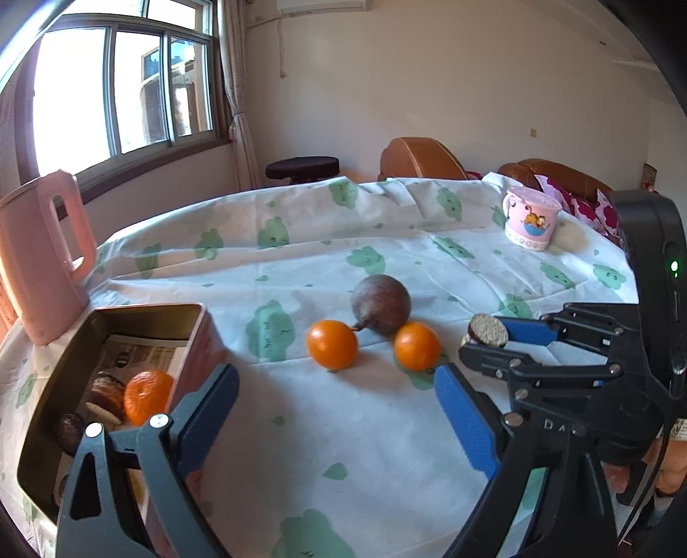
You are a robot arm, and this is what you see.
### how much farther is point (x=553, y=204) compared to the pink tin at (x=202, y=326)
13.1 centimeters

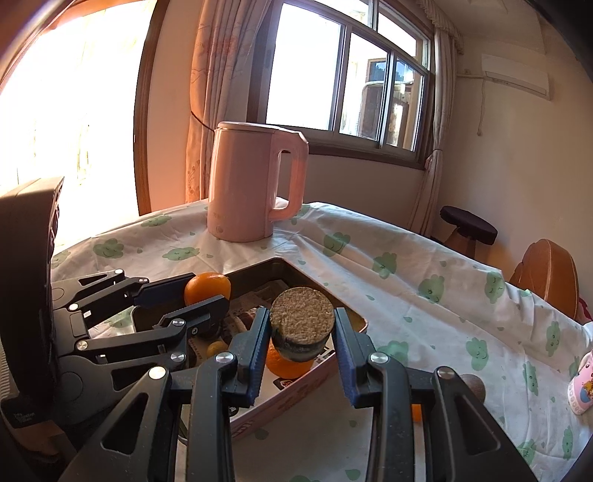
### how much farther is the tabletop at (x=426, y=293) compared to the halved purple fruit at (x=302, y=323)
22.0 centimeters

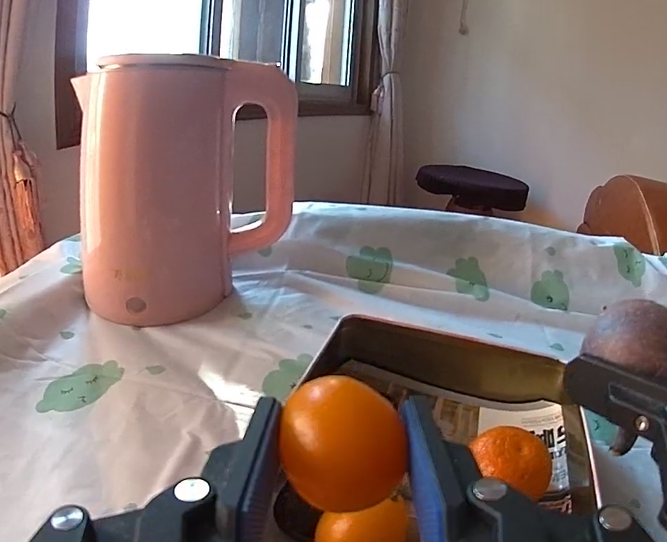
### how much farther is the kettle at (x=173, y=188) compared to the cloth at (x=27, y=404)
8.7 centimeters

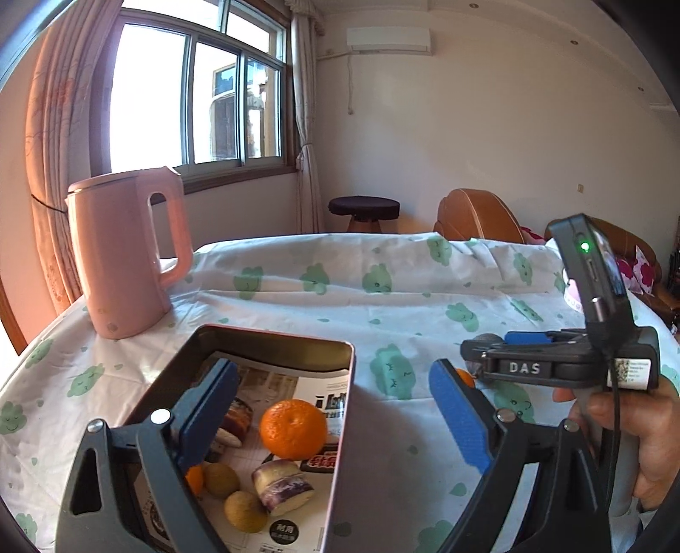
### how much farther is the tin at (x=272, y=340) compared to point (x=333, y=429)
4.5 centimeters

